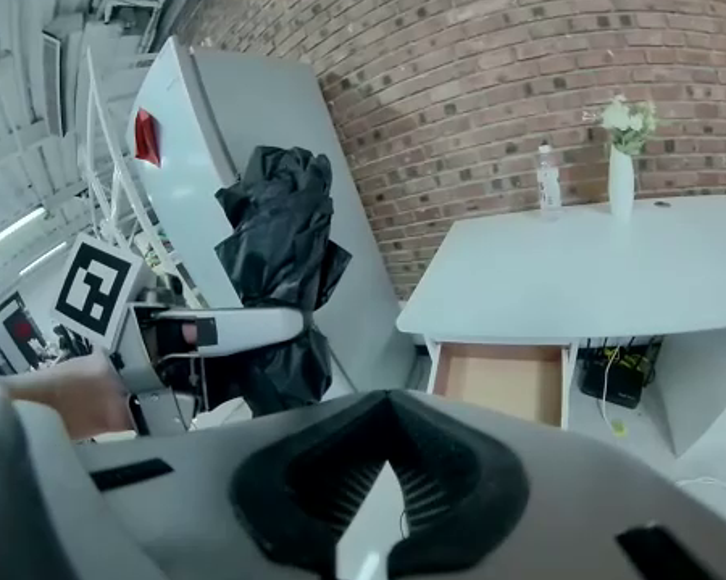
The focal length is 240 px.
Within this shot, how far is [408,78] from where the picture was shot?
62.9 cm

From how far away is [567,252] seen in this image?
1.436 ft

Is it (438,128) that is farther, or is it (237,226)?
(438,128)

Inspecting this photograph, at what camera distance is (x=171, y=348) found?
14.4 centimetres

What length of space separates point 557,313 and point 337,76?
102.6cm

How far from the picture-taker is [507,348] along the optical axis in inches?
20.30

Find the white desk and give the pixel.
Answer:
[650,274]

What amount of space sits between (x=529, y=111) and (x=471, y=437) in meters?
0.877

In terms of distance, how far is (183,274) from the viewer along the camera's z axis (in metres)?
0.840

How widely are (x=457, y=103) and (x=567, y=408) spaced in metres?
0.874

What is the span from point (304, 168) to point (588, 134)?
858 millimetres

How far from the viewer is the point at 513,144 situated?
604 millimetres

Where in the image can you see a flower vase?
(618, 178)

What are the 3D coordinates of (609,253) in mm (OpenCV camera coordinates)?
(524, -67, 368)

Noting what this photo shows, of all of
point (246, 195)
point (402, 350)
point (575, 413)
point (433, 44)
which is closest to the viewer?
point (246, 195)

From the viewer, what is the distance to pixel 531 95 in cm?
49.2

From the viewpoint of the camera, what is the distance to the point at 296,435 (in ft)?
0.232

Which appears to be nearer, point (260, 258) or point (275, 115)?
point (260, 258)

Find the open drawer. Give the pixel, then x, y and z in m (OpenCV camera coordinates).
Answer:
(500,384), at (0.323, 0.233, 0.516)

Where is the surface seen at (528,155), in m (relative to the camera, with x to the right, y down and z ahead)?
(0.522, -0.426, 0.601)
